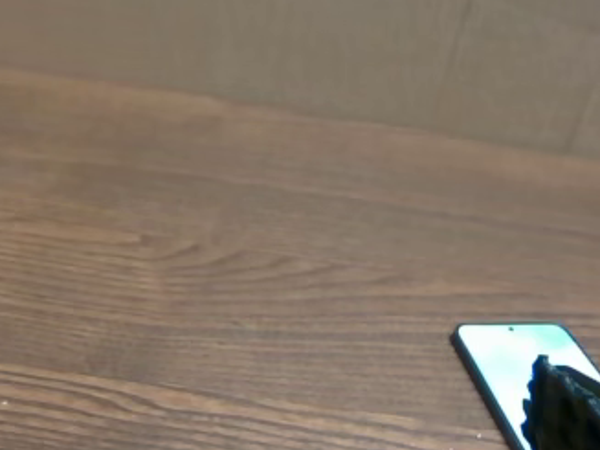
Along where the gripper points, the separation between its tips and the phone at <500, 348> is 194 millimetres.
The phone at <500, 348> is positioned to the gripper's right.
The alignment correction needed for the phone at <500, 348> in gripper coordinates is 144 millimetres right and 167 millimetres down.
